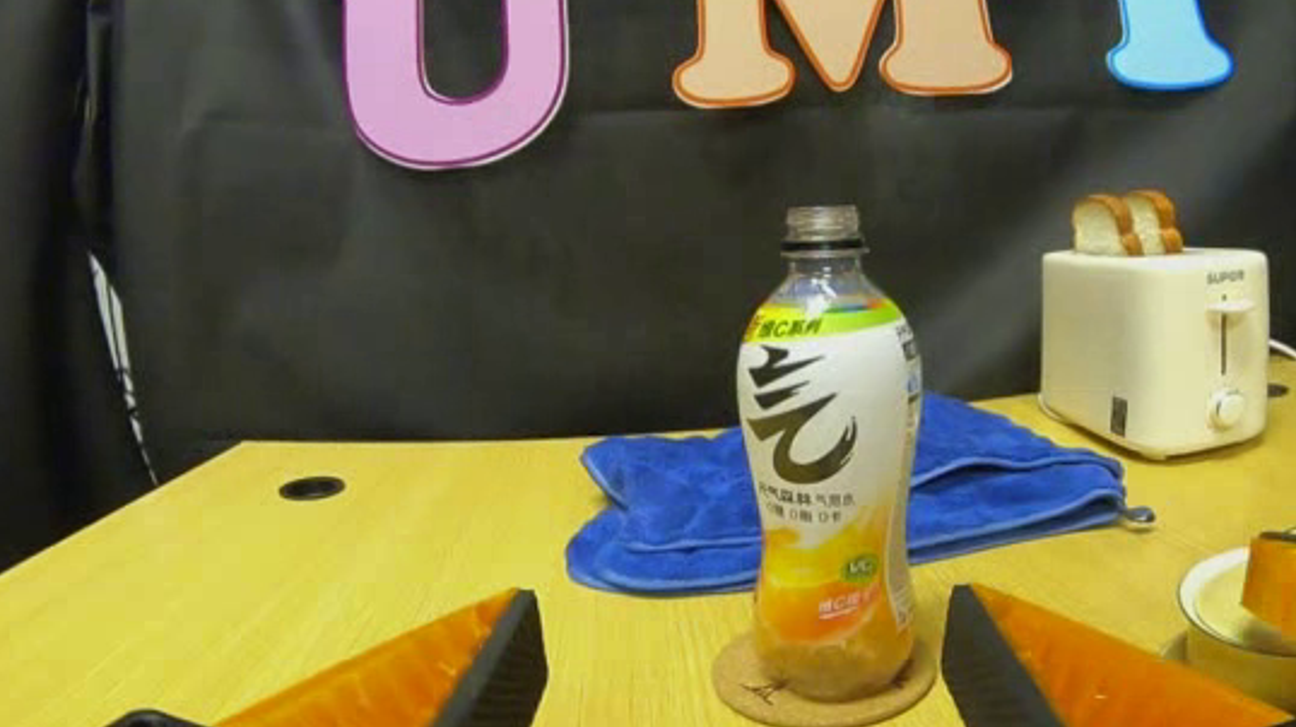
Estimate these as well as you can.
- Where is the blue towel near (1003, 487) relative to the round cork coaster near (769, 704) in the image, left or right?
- right
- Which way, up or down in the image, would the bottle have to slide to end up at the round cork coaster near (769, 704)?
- down
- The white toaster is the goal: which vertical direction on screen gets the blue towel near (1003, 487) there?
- up
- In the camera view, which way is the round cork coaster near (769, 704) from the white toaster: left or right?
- left
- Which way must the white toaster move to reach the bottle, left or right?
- left
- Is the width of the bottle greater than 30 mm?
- yes
